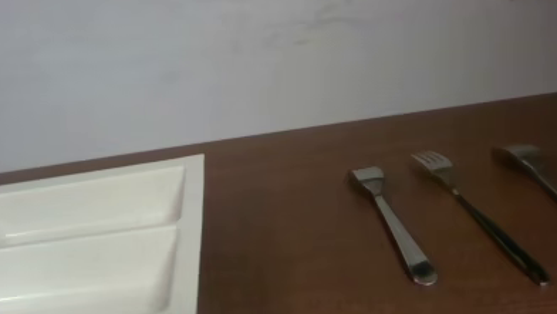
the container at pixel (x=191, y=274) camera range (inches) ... 10.4
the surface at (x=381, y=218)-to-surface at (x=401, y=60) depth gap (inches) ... 7.4
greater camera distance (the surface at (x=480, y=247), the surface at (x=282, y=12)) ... surface at (x=282, y=12)
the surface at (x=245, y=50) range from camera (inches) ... 23.0
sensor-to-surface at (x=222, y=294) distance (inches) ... 13.9
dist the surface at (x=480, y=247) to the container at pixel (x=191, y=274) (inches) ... 9.3
